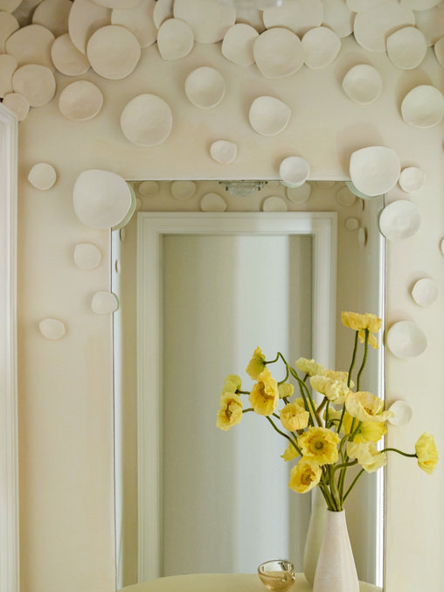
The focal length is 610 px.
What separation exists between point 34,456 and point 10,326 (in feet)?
1.06

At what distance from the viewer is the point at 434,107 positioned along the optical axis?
1414 millimetres

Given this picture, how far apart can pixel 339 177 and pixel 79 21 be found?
70cm

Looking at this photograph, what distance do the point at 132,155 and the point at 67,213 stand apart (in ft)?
0.68

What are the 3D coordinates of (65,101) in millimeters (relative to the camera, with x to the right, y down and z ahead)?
(-365, -455, 1445)

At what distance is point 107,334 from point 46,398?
212 millimetres

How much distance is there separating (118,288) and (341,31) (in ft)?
2.63

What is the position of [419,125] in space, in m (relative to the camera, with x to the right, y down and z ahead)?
(0.47, -0.40, 1.42)

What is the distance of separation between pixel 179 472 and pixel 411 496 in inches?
22.3

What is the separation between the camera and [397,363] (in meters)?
1.46

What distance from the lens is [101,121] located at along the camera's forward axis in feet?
4.80

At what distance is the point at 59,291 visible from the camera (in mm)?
1479

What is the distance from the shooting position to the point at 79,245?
1458 mm

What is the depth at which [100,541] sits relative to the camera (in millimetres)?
1480

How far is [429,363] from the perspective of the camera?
145cm

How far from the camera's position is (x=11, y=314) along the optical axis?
4.74 ft

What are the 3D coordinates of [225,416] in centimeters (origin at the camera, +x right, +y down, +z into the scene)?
(1, 27, 136)

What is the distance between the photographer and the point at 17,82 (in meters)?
1.43
